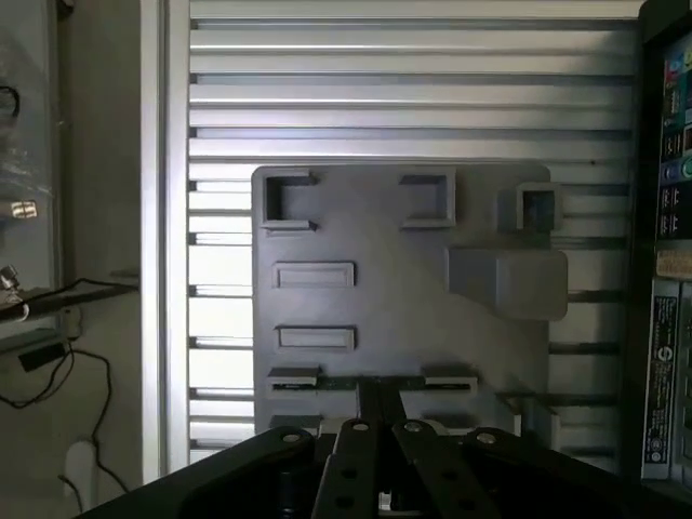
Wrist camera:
Roughly how much farther back than the spot at [596, 100] is the spot at [124, 446]?
[A] 90.4 cm
[B] 55.9 cm
A
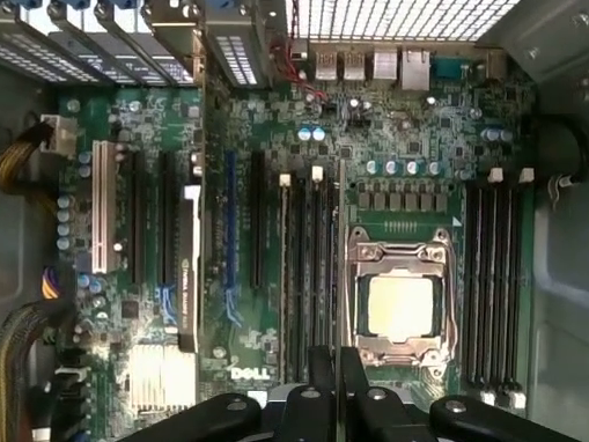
Roughly how much farther back than the spot at [365, 434] is the spot at [391, 346]?
[A] 20.6 cm
[B] 13.2 cm
A
